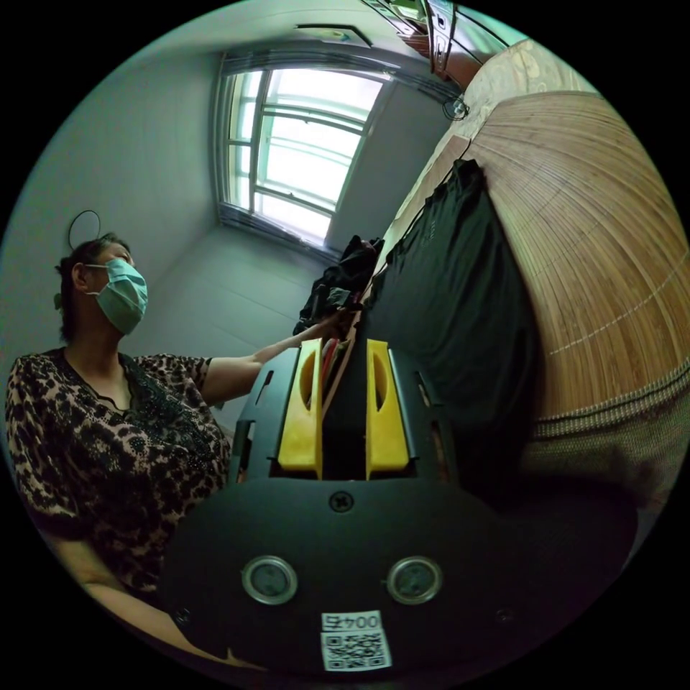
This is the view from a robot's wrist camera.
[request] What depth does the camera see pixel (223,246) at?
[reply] 317.8 centimetres
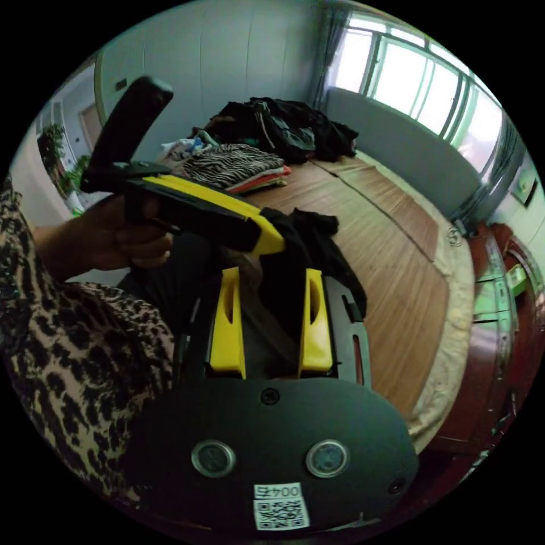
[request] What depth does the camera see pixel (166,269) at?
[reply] 45.1 centimetres
